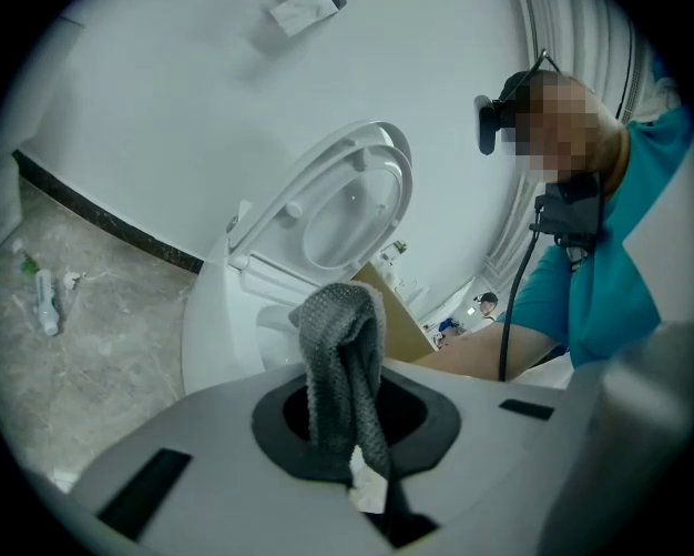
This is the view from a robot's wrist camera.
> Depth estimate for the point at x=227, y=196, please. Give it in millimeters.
491 mm
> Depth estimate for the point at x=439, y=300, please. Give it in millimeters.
3080 mm
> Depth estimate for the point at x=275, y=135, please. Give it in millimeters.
435 mm
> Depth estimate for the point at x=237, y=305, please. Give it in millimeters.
265 mm
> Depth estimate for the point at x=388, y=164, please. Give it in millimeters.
334 mm
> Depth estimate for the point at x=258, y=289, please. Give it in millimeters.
330 mm
